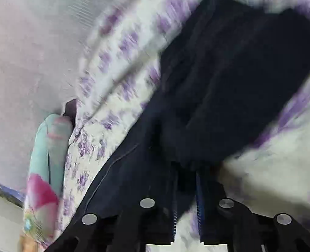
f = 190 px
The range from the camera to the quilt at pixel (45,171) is 18.5 inches.
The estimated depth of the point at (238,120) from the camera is 4.3 inches.
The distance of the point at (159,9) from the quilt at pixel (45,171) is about 19.8 inches.
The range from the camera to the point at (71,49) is 17.3 inches.
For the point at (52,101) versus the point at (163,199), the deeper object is the point at (52,101).
